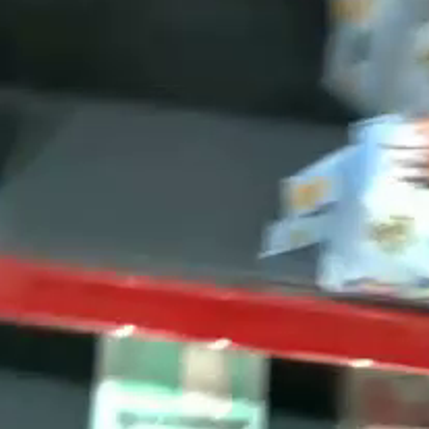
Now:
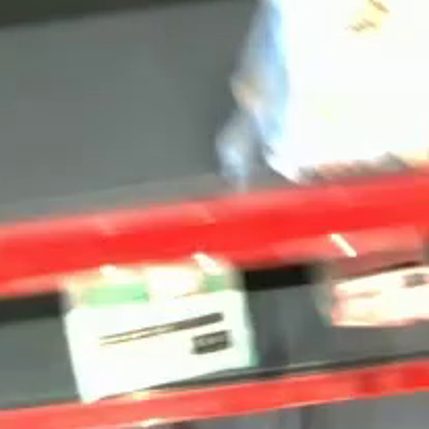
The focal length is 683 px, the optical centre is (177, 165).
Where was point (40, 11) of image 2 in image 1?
[167, 98]
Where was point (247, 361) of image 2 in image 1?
out of view
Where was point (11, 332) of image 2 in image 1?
[37, 386]
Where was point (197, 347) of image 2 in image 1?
out of view
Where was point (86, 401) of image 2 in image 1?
out of view
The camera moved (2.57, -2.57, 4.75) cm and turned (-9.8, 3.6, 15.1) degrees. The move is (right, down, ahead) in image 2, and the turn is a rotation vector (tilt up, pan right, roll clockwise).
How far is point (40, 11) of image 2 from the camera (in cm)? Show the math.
Match in image 1: (167, 98)
Lens distortion: small
With the camera's turn undone = (167, 98) rotated by (9.8, -3.6, -15.1) degrees = (90, -11)
Disparity in x = 90 − 40 = 50 px
Pixels from centre = 90 − 177 = -87 px
Depth = (focal length × move right − pixels from centre × move ahead) / disparity = (683 × 2.57 − (-87) × 4.75) / 50 = (1755.31 − (-413.25)) / 50 = 2168.56 / 50 = 43.4 cm
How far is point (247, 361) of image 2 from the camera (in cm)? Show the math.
Match in image 1: out of view, so can't triangulate
Estimated depth ≈ 67.1 cm
